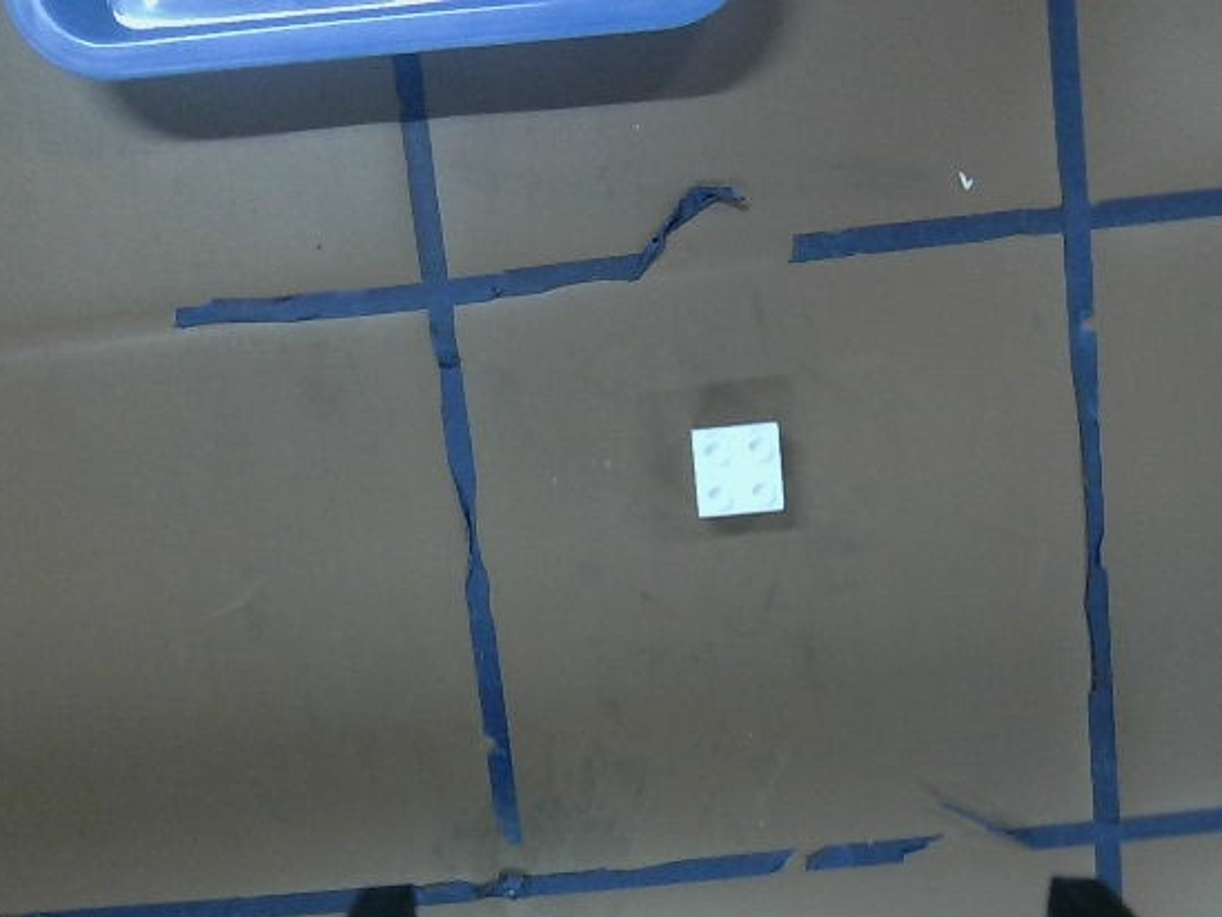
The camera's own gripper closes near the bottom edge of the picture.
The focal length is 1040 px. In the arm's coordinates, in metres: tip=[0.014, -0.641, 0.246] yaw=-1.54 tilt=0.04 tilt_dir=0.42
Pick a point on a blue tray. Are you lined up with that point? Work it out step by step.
Blue tray: at (99, 38)
Going straight down, the gripper lands at: (692, 634)
Gap right in the picture ~ -0.203 m
Gap up in the picture ~ 0.219 m
Picture right, in the arm's axes = (cos(yaw), sin(yaw)) = (cos(-1.54), sin(-1.54)) = (0.031, -1.000)
Picture up, in the arm's axes = (-sin(yaw), cos(yaw)) = (1.000, 0.031)
Move = gap right * picture right + gap up * picture up = -0.203 * (0.031, -1.000) + 0.219 * (1.000, 0.031) = (0.213, 0.210) m
Goal = tip + move = (0.014, -0.641) + (0.213, 0.210) = (0.227, -0.431) m
Distance to move = sqrt(0.213**2 + 0.210**2) = 0.299 m
Lined up (within 0.02 m)? 0.299 >= 0.02, so no
